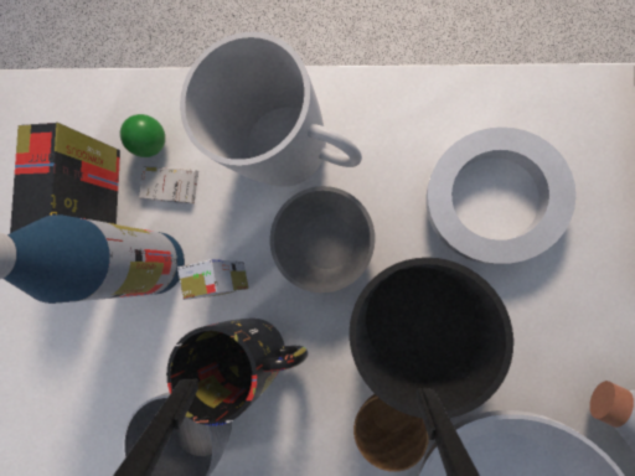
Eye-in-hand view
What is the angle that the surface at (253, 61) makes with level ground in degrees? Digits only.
88
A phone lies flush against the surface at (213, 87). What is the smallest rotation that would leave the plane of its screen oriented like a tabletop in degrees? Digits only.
88
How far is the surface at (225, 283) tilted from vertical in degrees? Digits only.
0
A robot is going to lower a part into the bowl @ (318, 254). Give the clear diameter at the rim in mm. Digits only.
85
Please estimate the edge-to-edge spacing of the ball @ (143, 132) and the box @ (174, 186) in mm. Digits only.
10
